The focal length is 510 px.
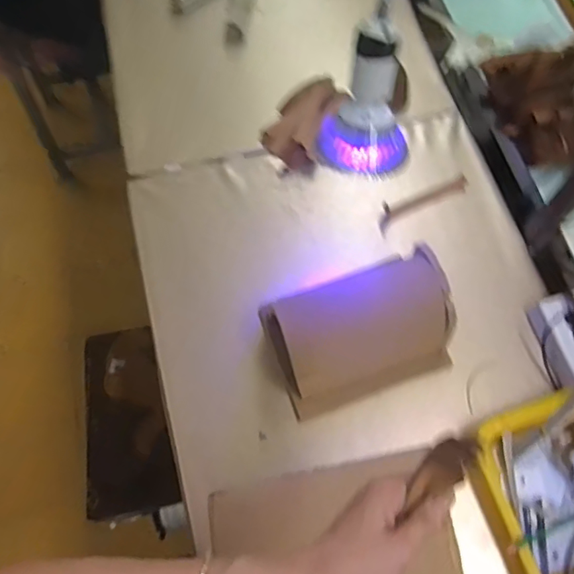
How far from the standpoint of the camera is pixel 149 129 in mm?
799

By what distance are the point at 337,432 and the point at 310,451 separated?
0.129ft

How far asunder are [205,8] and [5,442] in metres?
1.173

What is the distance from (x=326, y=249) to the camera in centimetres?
72.8

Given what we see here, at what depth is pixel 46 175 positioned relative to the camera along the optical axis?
61.27 inches

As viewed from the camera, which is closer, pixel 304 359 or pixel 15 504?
pixel 304 359

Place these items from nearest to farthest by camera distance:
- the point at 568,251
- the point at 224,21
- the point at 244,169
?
the point at 568,251
the point at 244,169
the point at 224,21

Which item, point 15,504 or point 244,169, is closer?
point 244,169

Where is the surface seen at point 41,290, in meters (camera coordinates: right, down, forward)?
(-0.680, 0.011, 1.489)

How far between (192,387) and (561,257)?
533 mm

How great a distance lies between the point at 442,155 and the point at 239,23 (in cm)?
41.3

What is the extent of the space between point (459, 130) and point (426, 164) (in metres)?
0.092

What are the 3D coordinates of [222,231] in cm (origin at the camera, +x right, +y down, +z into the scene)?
(-9.1, -7.9, 73.8)

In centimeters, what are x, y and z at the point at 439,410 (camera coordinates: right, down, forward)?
(19.2, 15.5, 63.1)

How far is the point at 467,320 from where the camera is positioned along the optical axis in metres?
0.682

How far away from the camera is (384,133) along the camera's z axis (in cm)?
45.1

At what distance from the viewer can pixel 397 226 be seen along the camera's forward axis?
72.2 centimetres

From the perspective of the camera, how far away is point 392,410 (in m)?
0.632

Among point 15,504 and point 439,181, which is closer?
point 439,181

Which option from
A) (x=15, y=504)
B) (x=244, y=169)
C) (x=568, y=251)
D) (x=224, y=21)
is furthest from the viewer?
(x=15, y=504)

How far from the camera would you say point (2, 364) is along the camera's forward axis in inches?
56.70

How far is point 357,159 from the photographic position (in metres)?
0.456

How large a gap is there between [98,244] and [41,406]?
467 mm
